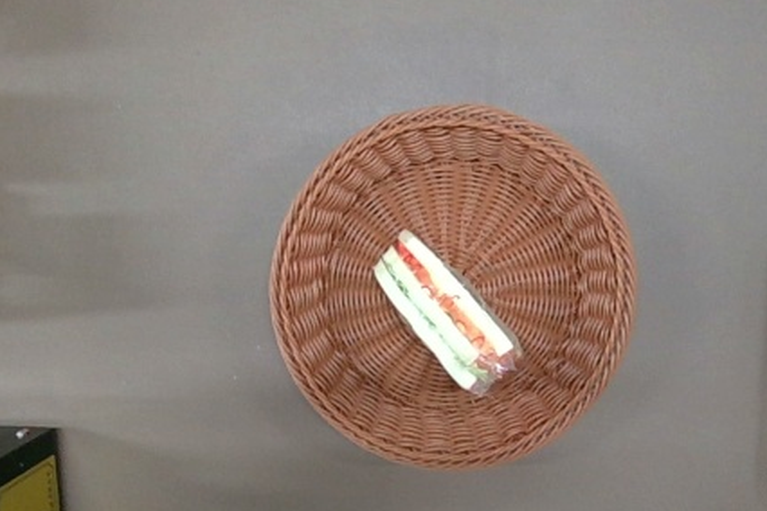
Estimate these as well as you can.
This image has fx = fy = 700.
To fit around the basket, the fingers should spread 0.29 m.
Seen from the camera, of the sandwich and the basket the further one is the basket.
The width of the sandwich is 0.05 m.
